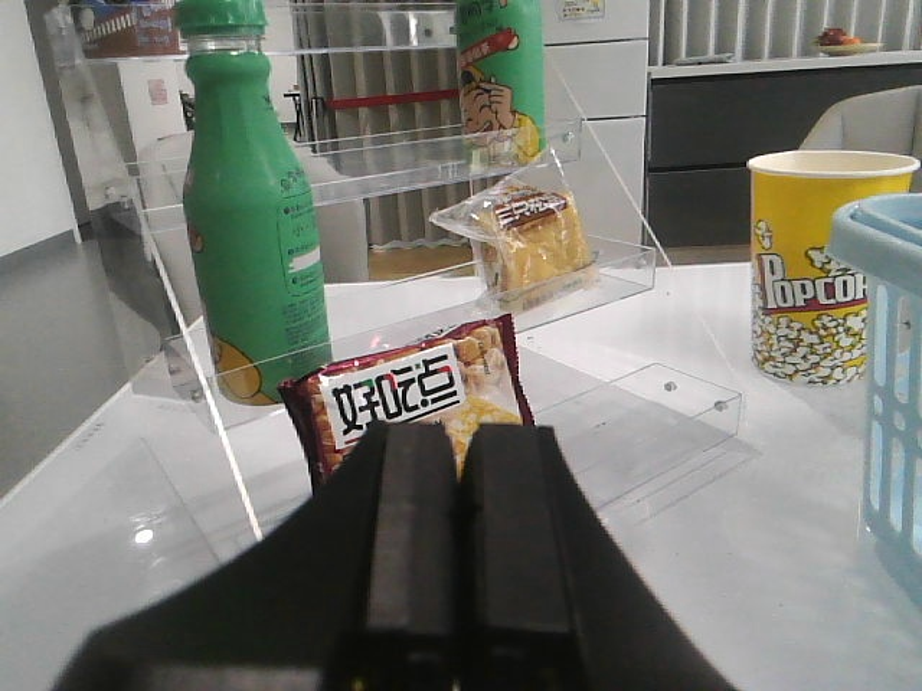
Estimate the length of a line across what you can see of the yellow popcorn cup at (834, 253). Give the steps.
Real span ≈ 19.8 cm
Edge pixels: (834, 150), (834, 385)
Span in the image = 385 − 150 = 235 px
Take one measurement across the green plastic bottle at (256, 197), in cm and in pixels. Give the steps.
Real span ≈ 6.4 cm
Edge pixels: (183, 208), (311, 189)
Span in the image = √((311 − 183)² + (208 − 189)²) = 129 px
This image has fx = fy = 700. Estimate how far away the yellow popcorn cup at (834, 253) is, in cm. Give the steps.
Distance from the camera = focal length × real span ÷ span in the image = 700 × 19.8 ÷ 235 = 59.0 cm
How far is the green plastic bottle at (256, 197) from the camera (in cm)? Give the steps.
Distance from the camera = focal length × real span ÷ span in the image = 700 × 6.4 ÷ 129 = 34.7 cm
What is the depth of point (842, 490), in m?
0.44
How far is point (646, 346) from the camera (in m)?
0.68
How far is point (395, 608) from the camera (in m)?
0.07
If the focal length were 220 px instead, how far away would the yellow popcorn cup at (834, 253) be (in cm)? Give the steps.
Distance from the camera = focal length × real span ÷ span in the image = 220 × 19.8 ÷ 235 = 18.5 cm
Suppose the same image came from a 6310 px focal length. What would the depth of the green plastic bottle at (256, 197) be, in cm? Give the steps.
Distance from the camera = focal length × real span ÷ span in the image = 6310 × 6.4 ÷ 129 = 313.1 cm
